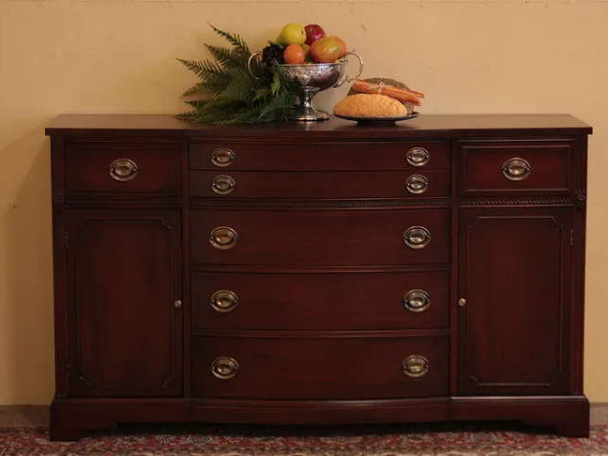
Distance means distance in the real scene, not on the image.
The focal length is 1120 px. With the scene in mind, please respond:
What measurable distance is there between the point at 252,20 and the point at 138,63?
366 millimetres

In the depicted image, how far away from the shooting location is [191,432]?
129 inches

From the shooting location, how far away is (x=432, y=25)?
3338 mm

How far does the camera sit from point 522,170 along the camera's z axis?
10.0ft

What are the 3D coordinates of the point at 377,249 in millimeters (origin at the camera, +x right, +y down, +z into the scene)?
(203, 58, 3080)

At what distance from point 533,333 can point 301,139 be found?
86 cm

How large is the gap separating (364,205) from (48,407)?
3.98 ft

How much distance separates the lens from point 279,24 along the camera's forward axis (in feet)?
10.9

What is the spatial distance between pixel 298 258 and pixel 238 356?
326 millimetres

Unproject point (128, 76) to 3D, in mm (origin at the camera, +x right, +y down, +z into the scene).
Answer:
(-526, -453, 3353)

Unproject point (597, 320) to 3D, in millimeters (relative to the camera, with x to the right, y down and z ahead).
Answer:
(914, 288, 3481)

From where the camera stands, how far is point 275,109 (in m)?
3.15

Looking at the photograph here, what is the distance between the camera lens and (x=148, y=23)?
3.33 meters

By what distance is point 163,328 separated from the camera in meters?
3.13

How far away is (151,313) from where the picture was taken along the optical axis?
3126mm

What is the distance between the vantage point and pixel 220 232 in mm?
3071

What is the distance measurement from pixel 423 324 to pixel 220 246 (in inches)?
23.9

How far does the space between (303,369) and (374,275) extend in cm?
33
